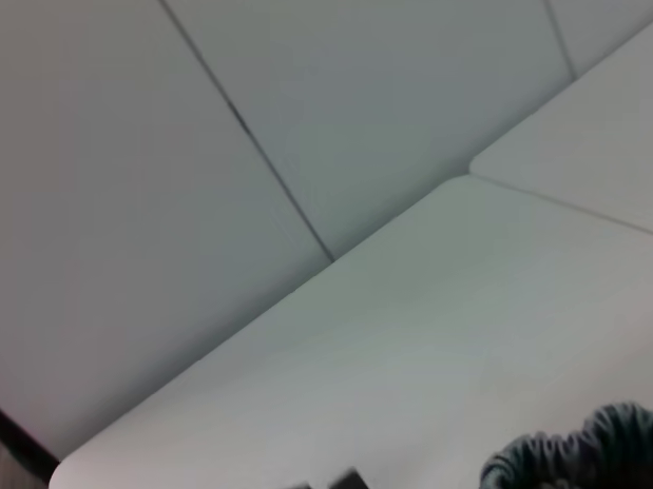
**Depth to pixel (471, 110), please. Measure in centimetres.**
77.6 cm.

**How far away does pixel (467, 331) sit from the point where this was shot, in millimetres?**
554 mm.

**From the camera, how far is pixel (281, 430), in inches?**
22.6 in.

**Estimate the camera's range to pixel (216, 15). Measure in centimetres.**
63.2 cm.

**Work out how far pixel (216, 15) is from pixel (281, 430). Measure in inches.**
15.8 in.

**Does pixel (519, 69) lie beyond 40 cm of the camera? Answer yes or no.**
Yes.

